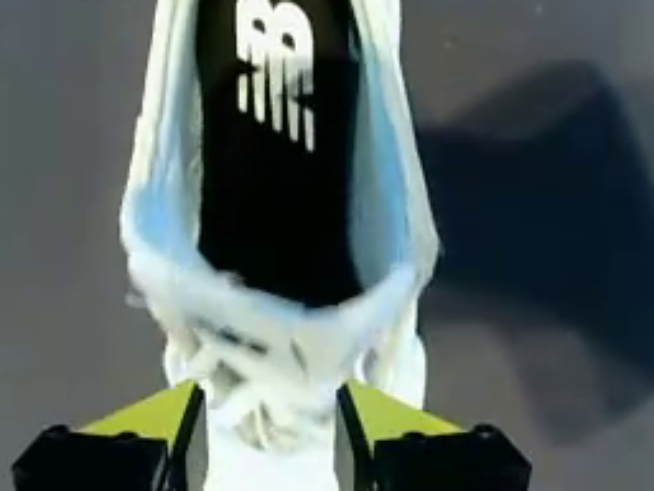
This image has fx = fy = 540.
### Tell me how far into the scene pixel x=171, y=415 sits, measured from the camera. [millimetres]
approx. 104 mm

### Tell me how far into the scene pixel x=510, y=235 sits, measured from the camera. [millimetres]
approx. 239 mm

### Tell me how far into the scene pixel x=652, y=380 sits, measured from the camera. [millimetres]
approx. 248 mm

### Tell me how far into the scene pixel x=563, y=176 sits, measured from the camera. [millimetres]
approx. 234 mm

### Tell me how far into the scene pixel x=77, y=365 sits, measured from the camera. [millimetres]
approx. 255 mm

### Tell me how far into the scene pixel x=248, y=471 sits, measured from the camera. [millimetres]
approx. 182 mm

